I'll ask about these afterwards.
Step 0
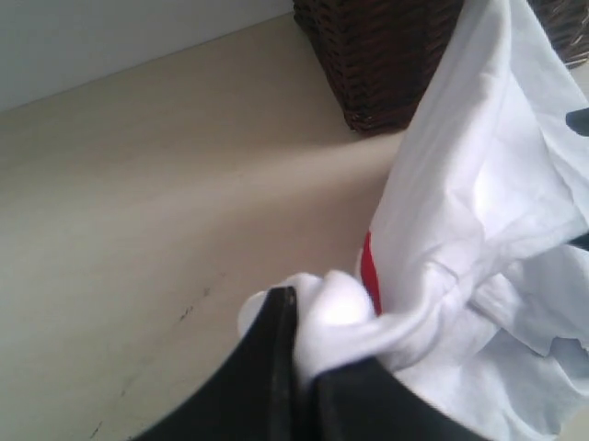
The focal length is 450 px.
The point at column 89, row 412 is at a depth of 380 mm.
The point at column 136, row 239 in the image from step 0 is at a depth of 463 mm.
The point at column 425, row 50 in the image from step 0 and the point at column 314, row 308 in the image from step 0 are 349 mm apart.
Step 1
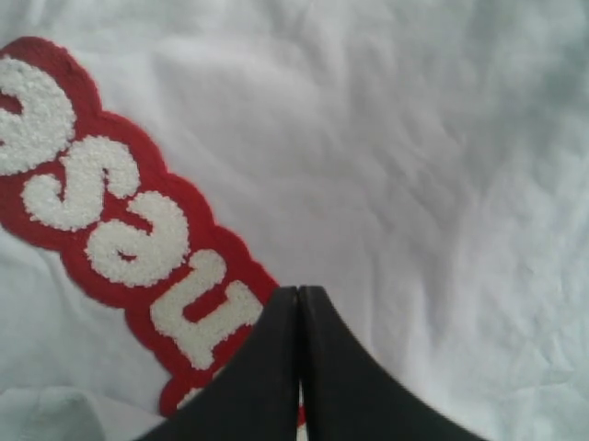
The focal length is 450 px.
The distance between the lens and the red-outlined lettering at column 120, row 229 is 203 mm.
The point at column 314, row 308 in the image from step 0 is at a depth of 101 mm.
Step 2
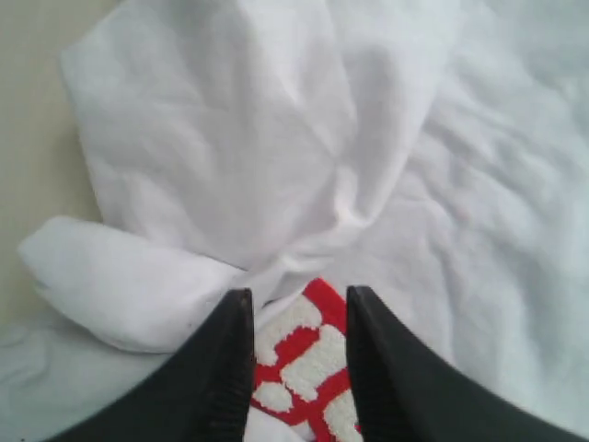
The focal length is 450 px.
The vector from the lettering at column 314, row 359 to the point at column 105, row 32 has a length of 167 mm.
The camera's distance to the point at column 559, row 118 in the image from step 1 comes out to 228 mm.
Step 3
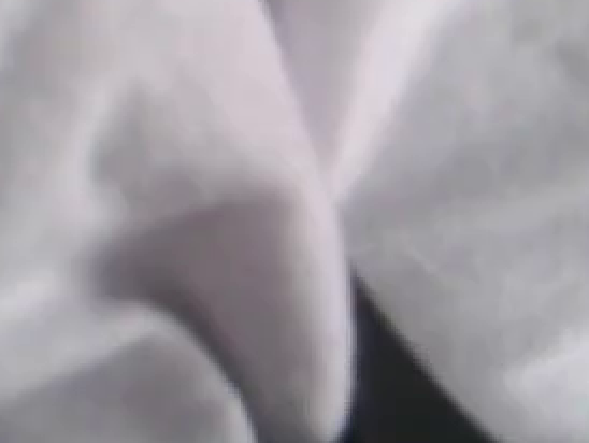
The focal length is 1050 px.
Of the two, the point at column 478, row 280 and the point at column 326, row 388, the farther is the point at column 478, row 280.
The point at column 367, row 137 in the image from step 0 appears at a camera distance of 484 mm.
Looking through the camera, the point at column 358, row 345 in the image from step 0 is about 86 mm away.
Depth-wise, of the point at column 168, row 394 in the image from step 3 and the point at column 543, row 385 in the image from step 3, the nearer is the point at column 168, row 394 in the image from step 3.
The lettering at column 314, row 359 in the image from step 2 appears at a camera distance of 210 mm.
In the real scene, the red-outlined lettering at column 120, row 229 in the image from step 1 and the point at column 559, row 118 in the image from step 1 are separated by 219 mm, point to point.
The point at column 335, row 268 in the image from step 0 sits 411 mm from the camera.
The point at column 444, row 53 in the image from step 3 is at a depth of 120 mm.
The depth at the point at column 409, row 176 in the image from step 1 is 222 mm.
